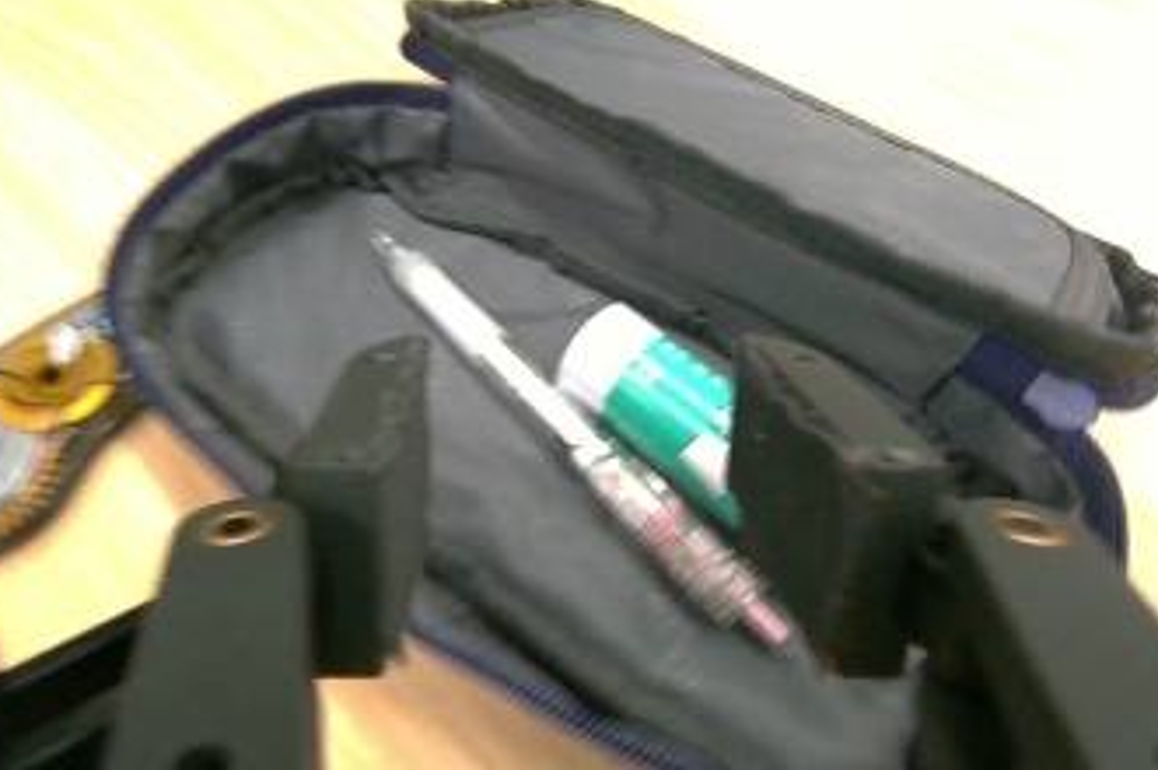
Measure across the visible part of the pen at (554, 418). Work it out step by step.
Actual size ≈ 14.9 cm
Opposite edges: (372, 236), (778, 642)
Size in the image = √((778 - 372)² + (642 - 236)²) = 574 px
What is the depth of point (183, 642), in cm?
5.6
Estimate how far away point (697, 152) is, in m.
0.179
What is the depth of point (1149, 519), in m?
0.183
